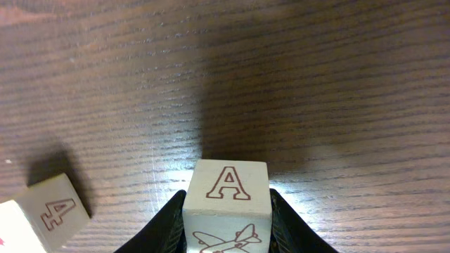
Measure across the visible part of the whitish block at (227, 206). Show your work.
Real size: about 2.9 cm
Edge pixels: (183, 206), (271, 206)
Size in the image = 271 - 183 = 88 px
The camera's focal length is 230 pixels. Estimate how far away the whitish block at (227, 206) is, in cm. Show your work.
Distance = focal length * real size / size in the image = 230 * 2.9 / 88 = 7.6 cm
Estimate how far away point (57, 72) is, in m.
0.111
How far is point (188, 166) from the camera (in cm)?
11.2
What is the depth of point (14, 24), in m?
0.110
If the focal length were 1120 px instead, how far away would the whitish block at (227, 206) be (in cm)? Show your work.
Distance = focal length * real size / size in the image = 1120 * 2.9 / 88 = 36.9 cm
